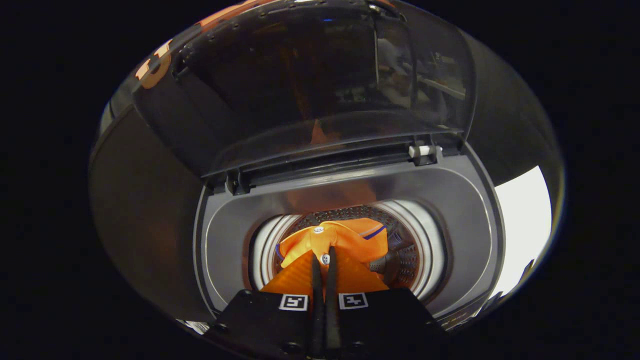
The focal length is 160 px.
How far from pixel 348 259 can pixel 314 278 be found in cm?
3.7

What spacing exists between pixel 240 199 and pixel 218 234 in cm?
6.9

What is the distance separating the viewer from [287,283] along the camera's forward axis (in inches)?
3.34

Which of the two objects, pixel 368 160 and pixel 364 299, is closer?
pixel 364 299

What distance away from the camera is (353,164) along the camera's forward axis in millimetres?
167

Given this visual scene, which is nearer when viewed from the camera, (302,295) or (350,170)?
(302,295)

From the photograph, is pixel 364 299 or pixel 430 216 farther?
pixel 430 216

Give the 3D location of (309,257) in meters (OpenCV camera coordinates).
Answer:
(-0.013, 0.074, 0.125)

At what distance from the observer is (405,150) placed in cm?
16.4

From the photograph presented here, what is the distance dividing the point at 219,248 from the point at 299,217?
12.5 cm

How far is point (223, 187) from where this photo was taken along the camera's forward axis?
19.4 cm

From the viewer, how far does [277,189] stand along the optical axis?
169 millimetres

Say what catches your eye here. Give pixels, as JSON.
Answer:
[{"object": "orange garment", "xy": [345, 240]}, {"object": "washing machine", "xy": [465, 200]}, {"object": "square black-and-white marker", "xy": [293, 301]}]

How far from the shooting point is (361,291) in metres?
0.07

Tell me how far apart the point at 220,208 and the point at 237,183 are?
0.148 ft

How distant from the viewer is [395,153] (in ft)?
0.54

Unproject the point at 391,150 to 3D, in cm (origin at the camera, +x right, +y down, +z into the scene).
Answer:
(7.4, -4.1, 16.5)

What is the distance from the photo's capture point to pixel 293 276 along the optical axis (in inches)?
3.71
